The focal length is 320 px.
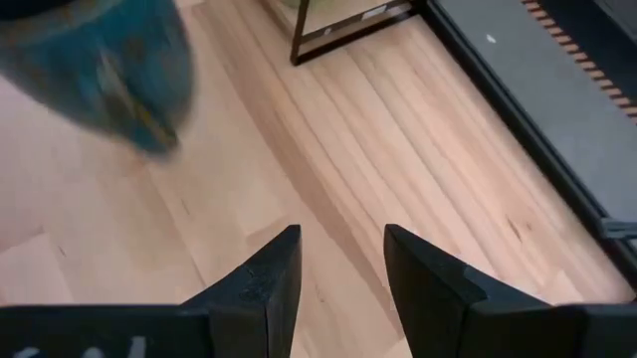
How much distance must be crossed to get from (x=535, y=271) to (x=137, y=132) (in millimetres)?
433

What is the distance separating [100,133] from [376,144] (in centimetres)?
27.7

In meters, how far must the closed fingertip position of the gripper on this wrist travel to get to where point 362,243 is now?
0.212

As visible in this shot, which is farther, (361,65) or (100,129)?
(361,65)

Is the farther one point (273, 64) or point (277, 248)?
point (273, 64)

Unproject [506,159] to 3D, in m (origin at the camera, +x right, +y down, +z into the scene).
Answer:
(0.226, -0.025, 0.380)

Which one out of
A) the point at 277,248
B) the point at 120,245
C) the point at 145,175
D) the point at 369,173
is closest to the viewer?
the point at 277,248

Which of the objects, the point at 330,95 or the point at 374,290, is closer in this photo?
the point at 374,290

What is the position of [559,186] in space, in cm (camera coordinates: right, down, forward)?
(28.8, 0.7, 37.6)

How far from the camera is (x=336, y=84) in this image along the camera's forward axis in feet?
1.216

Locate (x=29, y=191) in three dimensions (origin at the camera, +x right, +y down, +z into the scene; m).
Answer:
(-0.248, 0.009, 0.275)

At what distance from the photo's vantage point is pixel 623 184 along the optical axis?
0.404 metres

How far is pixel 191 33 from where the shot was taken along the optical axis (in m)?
0.357

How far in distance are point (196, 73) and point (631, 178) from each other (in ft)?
1.813

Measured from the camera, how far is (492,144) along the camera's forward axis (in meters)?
0.383

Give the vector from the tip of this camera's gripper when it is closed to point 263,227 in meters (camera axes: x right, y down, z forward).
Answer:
(-0.060, 0.025, 0.193)

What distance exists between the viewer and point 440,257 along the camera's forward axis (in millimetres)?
79

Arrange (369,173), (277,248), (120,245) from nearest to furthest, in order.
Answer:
(277,248) < (120,245) < (369,173)

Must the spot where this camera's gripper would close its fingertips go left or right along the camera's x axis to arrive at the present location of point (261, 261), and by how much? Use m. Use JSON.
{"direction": "left", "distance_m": 0.024}

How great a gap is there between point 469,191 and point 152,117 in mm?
343

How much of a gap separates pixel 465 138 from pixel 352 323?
0.246 metres

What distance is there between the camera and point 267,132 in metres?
0.335

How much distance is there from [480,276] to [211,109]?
314mm

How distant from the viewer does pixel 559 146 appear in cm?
40.7

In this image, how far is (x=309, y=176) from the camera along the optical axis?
0.327 m

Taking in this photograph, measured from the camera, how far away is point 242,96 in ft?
1.126

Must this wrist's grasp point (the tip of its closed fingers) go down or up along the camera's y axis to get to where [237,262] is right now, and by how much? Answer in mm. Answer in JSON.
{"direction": "down", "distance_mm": 54}
